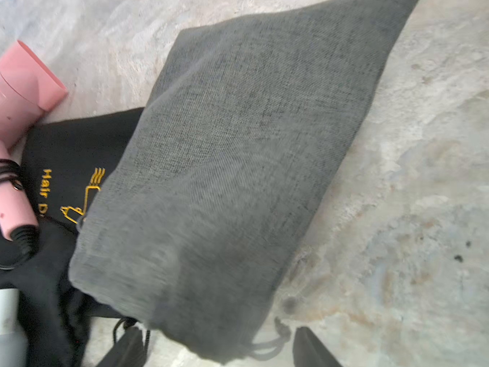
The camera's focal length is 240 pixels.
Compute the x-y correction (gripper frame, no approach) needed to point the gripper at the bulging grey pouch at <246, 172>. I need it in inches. The alignment correction needed for the bulging grey pouch at <246, 172> in the gripper frame is 0.6 inches right and 1.3 inches up.
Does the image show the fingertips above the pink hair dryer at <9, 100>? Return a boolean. False.
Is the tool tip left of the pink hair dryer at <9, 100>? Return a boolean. False
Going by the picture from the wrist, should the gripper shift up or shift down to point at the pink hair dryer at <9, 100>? From the wrist cam's viewpoint, getting the tool on the pink hair dryer at <9, 100> means going up.
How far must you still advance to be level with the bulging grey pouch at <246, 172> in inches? The along-axis distance from the fingertips to the bulging grey pouch at <246, 172> works out to 3.3 inches.
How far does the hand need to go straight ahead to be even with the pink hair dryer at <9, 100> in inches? Only counting the approach direction, the pink hair dryer at <9, 100> is forward of the fingertip plane by 10.6 inches.
